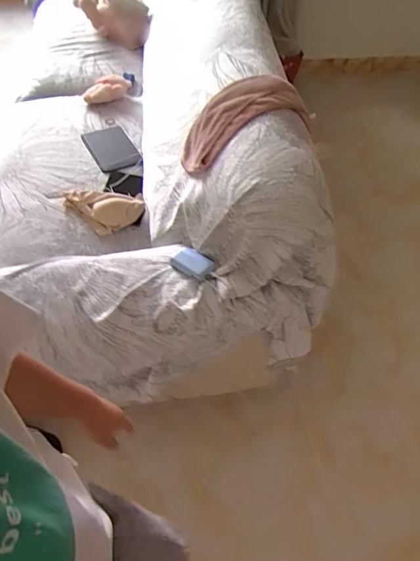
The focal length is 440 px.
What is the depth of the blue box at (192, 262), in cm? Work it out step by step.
Edge pixels: (174, 254), (211, 274)
True span ≈ 11.3 cm
Span in pixels = √((211 − 174)² + (274 − 254)²) = 42 px
Distance = focal length × true span / span in pixels = 440 × 11.3 / 42 = 118.4 cm
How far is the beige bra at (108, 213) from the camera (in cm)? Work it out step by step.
Edge pixels: (62, 203), (145, 207)
True span ≈ 28.0 cm
Span in pixels = √((145 − 62)² + (207 − 203)²) = 83 px
Distance = focal length × true span / span in pixels = 440 × 28.0 / 83 = 148.4 cm
